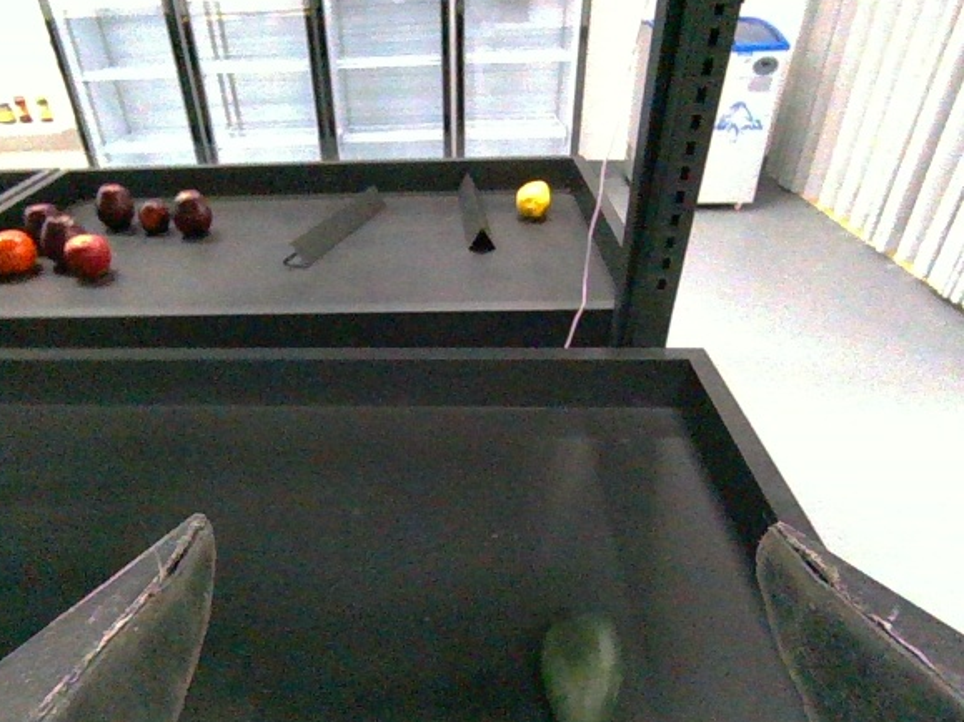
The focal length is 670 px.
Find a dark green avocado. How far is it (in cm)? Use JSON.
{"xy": [581, 676], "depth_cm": 46.6}
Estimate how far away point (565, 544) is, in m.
0.622
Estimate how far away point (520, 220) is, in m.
1.313
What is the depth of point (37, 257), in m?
1.226
